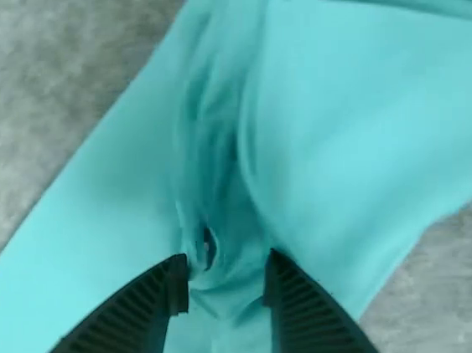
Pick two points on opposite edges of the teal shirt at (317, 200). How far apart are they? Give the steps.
Real size ~ 15.9 cm
Endpoints: (39, 200), (469, 200)
Size in pixels = 469 - 39 = 430 px
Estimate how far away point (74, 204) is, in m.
0.156
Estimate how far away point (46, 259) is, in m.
0.164
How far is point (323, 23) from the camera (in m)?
0.117
